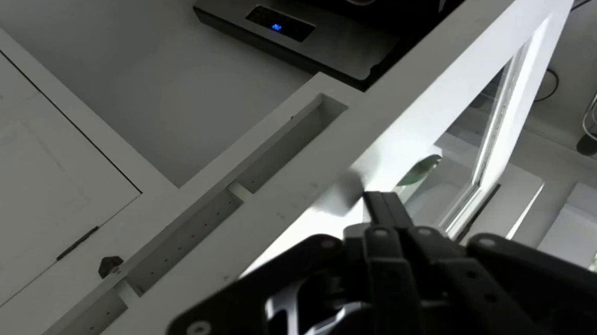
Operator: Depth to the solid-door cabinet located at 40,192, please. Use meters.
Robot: 0.613 m.
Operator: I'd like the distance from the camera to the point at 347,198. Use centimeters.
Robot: Approximately 16.7 cm.
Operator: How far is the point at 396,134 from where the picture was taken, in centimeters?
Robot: Depth: 17.3 cm.
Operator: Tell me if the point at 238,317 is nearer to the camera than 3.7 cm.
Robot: no
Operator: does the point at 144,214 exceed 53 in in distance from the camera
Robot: no
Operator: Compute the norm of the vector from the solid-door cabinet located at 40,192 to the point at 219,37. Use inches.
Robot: The distance is about 35.2 in.
